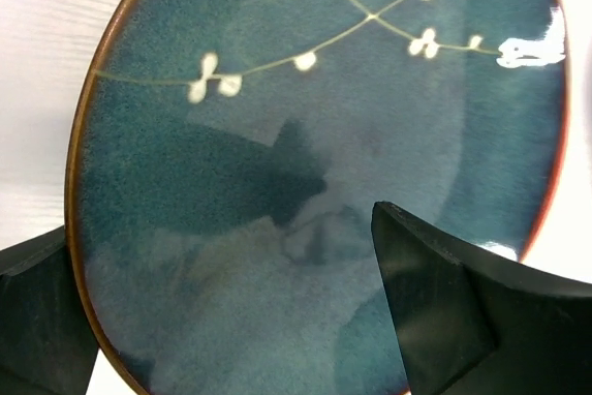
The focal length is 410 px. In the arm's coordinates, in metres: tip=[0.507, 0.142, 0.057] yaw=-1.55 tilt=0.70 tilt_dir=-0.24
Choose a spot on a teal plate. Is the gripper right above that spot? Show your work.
Teal plate: pixel (296, 72)
Spot straight below the gripper: (248, 208)
Offset right in the image ≈ 0.019 m
Offset up in the image ≈ 0.050 m
Image right, in the arm's axes = (cos(yaw), sin(yaw)) = (cos(-1.55), sin(-1.55)) = (0.021, -1.000)
Image up, in the arm's axes = (-sin(yaw), cos(yaw)) = (1.000, 0.021)
Move = offset right × image right + offset up × image up = 0.019 × (0.021, -1.000) + 0.050 × (1.000, 0.021) = (0.050, -0.018) m
New position = tip + move = (0.507, 0.142) + (0.050, -0.018) = (0.557, 0.124) m
Length of the move = √(0.050² + (-0.018)²) = 0.053 m
Lined up (within 0.02 m)? 0.053 ≥ 0.02, so no
